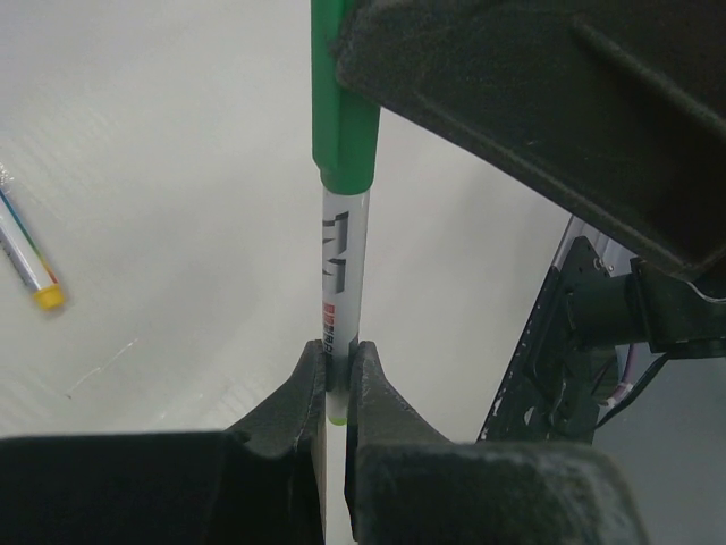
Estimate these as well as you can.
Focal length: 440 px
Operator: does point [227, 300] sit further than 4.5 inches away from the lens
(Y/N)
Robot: Y
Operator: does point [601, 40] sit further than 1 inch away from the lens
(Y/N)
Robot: Y
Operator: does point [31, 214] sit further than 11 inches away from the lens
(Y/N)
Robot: N
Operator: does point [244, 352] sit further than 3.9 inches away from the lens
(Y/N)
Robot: Y
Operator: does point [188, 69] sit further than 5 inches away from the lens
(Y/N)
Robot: Y
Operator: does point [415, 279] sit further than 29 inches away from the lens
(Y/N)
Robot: N
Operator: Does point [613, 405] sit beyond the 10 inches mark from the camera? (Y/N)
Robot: Y
